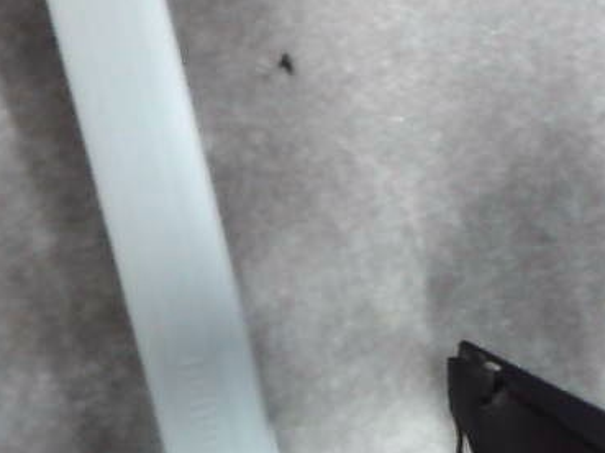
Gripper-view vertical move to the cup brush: up
